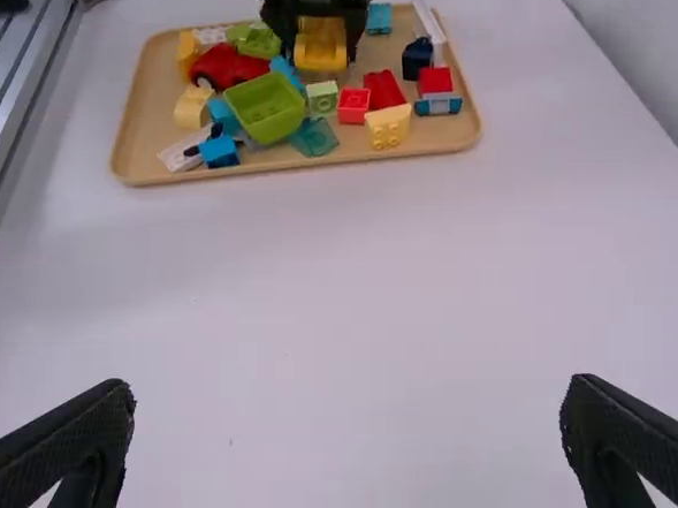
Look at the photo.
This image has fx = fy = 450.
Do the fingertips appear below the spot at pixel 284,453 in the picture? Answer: no
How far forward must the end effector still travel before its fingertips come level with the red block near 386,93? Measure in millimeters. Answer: 418 millimeters
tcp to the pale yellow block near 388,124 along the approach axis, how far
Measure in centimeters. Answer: 36.8 centimeters
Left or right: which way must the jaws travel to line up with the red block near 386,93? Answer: right
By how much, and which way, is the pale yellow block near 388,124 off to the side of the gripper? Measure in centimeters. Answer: right by 3.7 centimeters
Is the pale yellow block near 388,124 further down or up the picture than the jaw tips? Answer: up
